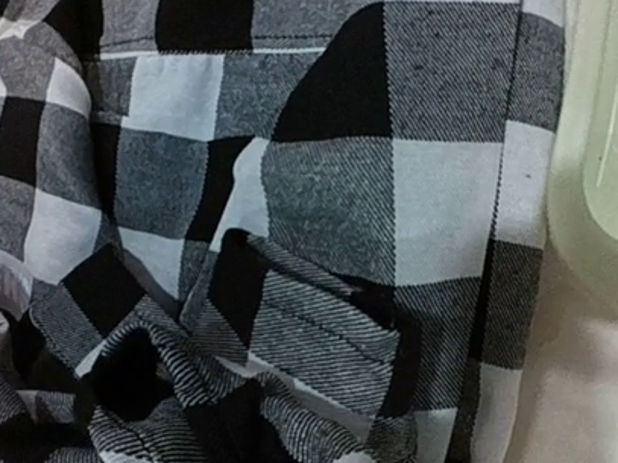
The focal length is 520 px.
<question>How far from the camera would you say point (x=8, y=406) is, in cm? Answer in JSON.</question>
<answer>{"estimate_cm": 14.5}</answer>
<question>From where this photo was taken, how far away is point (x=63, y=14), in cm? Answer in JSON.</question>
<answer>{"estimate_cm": 19.6}</answer>
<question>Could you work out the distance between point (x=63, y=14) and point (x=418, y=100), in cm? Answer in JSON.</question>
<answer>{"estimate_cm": 16.3}</answer>
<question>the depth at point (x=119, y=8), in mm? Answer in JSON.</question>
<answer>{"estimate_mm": 197}</answer>
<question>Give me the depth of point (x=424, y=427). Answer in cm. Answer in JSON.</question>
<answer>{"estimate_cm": 14.2}</answer>
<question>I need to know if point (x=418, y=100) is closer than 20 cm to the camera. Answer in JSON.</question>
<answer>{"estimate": true}</answer>
